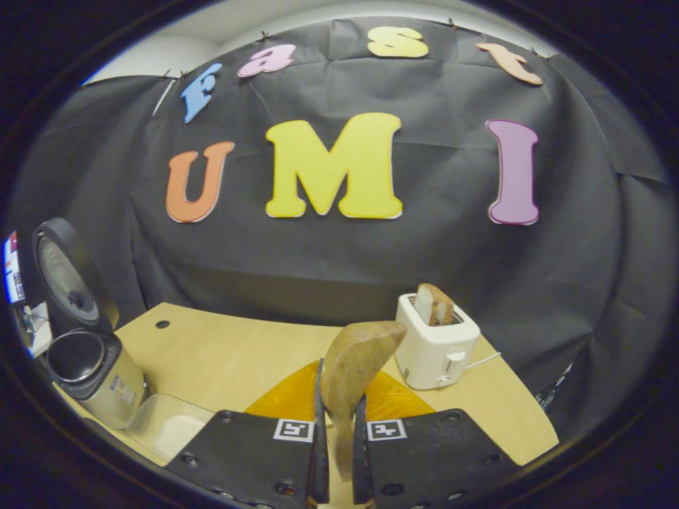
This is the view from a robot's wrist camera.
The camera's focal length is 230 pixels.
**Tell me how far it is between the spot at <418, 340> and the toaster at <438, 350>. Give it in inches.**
1.8

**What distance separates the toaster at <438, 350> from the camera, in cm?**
33.3

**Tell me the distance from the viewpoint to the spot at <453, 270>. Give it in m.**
0.531

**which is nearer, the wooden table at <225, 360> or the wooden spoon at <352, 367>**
wooden spoon

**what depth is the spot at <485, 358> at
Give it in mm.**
442

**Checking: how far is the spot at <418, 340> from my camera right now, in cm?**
37.2

